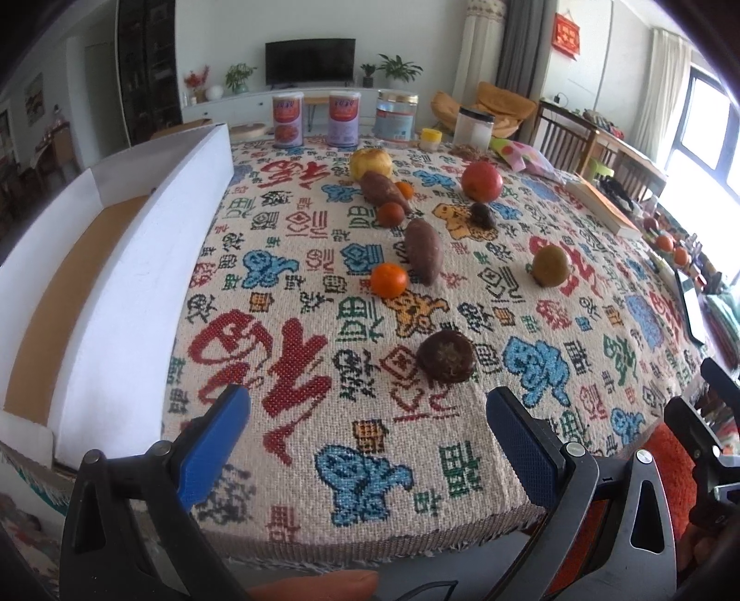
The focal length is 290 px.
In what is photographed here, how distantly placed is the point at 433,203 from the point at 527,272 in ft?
0.537

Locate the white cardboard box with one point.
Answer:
(116, 286)

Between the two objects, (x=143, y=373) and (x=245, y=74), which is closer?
(x=143, y=373)

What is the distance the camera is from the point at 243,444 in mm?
160

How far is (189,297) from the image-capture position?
23.6 cm

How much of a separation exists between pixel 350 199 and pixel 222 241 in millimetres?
177

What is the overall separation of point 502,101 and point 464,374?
2680mm

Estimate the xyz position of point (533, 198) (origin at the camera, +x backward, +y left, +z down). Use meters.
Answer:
(-0.449, -0.320, -0.205)

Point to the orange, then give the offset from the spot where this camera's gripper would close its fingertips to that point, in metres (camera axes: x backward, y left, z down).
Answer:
(389, 280), offset (-0.109, -0.020, -0.056)

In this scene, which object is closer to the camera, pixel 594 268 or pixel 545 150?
pixel 594 268

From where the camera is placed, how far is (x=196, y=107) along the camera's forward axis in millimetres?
1869

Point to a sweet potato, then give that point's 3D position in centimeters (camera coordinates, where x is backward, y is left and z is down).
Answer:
(422,249), at (-25.7, -5.2, -5.1)

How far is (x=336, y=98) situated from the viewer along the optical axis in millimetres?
432

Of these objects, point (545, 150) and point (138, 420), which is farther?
point (545, 150)

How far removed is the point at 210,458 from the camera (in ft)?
0.225

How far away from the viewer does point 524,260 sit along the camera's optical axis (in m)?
0.312

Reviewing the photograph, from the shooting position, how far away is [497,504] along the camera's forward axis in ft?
0.460

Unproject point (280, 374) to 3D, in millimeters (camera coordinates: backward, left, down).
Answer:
(-197, 63, 51)

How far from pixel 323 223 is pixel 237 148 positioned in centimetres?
39.0

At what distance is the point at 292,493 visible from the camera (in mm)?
143
